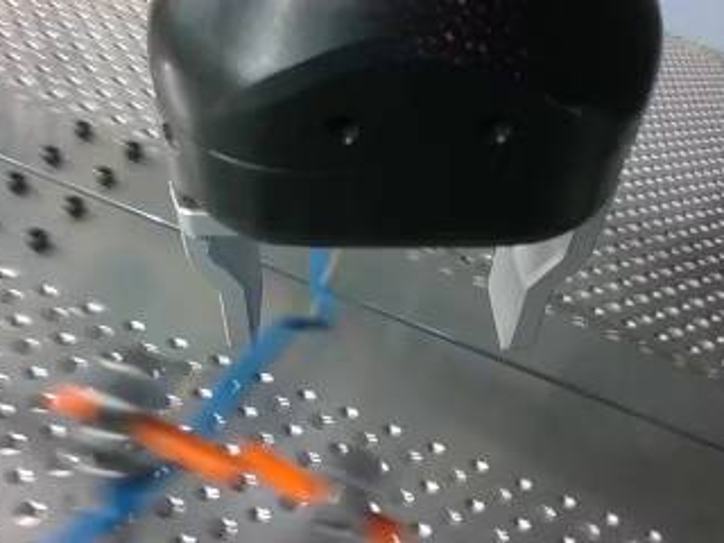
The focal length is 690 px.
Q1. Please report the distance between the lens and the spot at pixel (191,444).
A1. 256 millimetres

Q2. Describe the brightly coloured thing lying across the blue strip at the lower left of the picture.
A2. It is a blurred, elongated orange object with some dark parts.

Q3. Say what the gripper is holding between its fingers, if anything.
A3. The gripper is not holding anything between its fingers.

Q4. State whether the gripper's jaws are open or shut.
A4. The gripper's jaws are open.

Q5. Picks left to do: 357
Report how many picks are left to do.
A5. There are 357 picks left to do.

